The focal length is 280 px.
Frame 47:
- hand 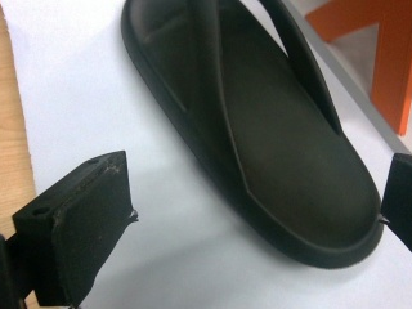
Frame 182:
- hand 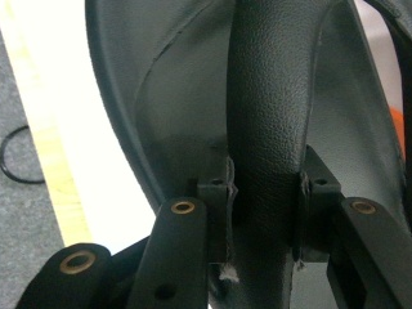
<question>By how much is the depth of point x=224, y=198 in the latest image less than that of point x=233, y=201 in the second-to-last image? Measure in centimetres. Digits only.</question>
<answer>9.3</answer>
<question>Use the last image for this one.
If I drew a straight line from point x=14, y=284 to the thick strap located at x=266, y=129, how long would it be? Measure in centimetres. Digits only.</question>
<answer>115.1</answer>
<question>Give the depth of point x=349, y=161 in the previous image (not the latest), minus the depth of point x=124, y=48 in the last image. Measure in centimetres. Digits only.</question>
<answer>8.2</answer>
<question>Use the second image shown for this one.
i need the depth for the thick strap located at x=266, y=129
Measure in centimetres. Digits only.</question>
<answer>7.8</answer>
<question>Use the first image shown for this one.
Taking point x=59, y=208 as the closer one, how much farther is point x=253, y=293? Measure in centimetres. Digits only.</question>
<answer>9.5</answer>
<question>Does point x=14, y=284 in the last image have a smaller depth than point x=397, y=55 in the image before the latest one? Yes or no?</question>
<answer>No.</answer>
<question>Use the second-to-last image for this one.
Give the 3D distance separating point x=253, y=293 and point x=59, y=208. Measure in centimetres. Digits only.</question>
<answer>13.1</answer>
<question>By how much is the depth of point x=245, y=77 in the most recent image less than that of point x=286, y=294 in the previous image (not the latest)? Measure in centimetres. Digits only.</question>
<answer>8.2</answer>
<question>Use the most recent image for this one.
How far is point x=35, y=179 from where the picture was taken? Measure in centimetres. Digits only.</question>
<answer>94.2</answer>
